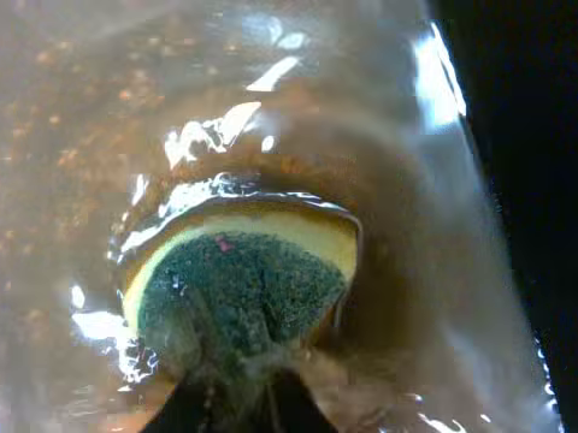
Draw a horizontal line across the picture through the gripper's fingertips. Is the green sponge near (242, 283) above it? yes
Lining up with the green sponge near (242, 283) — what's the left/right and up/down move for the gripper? right: 0.001 metres, up: 0.018 metres
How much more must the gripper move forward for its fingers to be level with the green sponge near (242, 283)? ~0.006 metres
